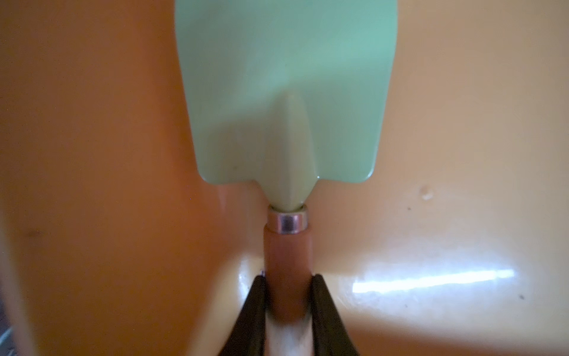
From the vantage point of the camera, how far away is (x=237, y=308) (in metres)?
0.112

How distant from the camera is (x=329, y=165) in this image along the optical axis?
0.076 metres

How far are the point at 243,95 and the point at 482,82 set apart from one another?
8.8cm

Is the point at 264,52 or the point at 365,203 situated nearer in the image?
the point at 264,52

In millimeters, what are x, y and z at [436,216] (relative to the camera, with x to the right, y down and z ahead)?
(63, 18, 85)

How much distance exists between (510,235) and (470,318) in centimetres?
3.9

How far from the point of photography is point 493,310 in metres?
0.087

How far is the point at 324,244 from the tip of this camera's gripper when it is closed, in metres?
0.025

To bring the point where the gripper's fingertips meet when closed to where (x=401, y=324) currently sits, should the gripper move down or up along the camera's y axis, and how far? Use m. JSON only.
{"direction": "down", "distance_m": 0.019}

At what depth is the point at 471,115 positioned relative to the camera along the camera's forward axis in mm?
76

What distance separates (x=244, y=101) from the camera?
0.072 meters

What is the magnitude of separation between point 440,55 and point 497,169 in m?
0.047

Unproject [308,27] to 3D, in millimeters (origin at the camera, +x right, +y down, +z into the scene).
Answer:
(7, -43, 63)

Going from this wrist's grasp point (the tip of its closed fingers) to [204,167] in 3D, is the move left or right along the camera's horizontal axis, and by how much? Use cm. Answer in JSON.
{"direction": "left", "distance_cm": 3.4}

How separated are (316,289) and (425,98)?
0.083m

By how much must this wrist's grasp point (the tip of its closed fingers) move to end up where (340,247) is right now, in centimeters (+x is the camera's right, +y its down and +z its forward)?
(2.5, -1.7, 0.0)

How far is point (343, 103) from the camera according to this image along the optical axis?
7.0 cm

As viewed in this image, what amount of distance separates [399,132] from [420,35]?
1.31 inches

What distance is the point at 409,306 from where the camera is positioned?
0.094 m

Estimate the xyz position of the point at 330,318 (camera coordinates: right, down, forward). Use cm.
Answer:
(1.4, 4.6, 6.7)

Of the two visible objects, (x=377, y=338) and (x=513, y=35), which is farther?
(x=377, y=338)

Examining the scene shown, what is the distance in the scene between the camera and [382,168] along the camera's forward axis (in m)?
0.085

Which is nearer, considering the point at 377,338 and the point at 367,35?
the point at 367,35

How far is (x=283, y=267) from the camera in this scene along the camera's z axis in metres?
0.079
